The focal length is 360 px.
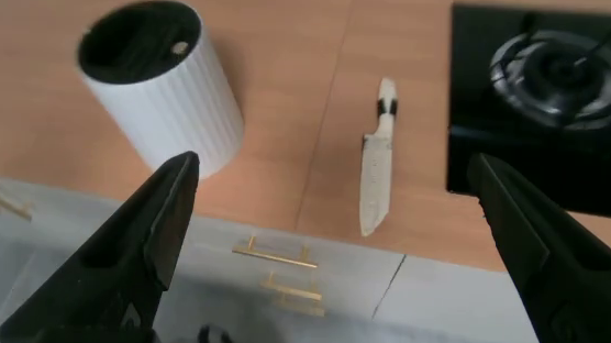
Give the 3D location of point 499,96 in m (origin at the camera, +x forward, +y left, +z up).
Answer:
(0.580, -0.318, 0.123)

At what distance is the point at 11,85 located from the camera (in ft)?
2.180

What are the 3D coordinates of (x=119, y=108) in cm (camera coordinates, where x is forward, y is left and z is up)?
(37.6, 19.5, 6.6)

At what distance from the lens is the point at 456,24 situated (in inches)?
26.51

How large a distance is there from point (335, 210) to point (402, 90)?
24.7 cm

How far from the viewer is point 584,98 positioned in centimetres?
56.1

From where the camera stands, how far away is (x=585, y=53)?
1.953 ft

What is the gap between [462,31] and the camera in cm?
66.4

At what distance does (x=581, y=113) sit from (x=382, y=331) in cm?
85.6

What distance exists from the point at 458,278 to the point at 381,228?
0.665 feet

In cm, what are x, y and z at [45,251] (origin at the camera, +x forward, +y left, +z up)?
(136.0, 98.7, -30.3)

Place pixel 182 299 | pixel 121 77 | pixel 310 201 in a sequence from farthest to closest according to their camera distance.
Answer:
pixel 182 299
pixel 310 201
pixel 121 77

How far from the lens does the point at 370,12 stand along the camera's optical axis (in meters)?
0.707

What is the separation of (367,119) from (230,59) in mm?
280

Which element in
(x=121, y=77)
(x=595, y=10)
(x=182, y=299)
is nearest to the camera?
(x=121, y=77)

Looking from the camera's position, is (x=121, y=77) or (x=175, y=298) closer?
(x=121, y=77)

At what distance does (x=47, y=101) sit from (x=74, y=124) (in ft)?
0.291

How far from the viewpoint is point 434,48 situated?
0.645 m

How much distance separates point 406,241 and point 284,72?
14.08 inches

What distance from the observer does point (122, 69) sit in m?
0.375

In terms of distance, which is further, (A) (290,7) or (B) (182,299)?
(B) (182,299)

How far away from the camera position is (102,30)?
41.3 cm

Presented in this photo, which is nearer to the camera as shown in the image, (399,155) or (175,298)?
(399,155)
